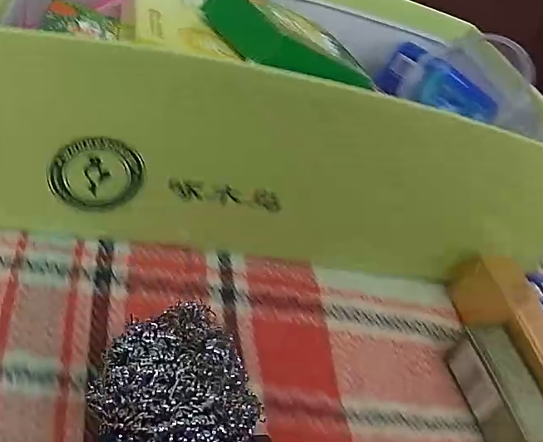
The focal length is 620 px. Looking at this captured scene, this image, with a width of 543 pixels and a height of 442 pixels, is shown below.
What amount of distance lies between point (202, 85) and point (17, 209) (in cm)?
8.7

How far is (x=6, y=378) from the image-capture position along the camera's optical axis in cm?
18.0

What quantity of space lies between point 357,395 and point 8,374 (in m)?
0.129

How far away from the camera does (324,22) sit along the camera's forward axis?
0.366 meters

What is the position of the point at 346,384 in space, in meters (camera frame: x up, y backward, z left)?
(-0.062, -0.233, -0.030)

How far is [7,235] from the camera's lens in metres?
0.228

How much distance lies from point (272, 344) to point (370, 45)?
0.741 ft

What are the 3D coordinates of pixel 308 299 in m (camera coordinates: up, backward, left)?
(-0.033, -0.261, -0.016)

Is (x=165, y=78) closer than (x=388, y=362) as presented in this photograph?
Yes

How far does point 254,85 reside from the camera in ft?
0.693

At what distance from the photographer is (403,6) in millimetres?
369

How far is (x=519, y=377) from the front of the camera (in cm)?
24.3

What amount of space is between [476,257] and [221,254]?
0.408 feet

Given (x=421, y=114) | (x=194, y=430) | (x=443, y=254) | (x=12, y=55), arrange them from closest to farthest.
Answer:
(x=194, y=430) → (x=12, y=55) → (x=421, y=114) → (x=443, y=254)

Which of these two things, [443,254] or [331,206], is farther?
[443,254]

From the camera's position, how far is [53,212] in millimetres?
230

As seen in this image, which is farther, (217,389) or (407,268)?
(407,268)

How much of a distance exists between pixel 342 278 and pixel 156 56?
5.31 inches

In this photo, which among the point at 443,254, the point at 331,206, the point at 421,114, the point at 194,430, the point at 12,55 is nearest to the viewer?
the point at 194,430

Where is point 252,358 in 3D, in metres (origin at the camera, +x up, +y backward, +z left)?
(-0.051, -0.225, 0.007)

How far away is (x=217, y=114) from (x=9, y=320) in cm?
10.3

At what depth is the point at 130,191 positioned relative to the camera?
0.760 feet

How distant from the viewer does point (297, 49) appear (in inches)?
9.80
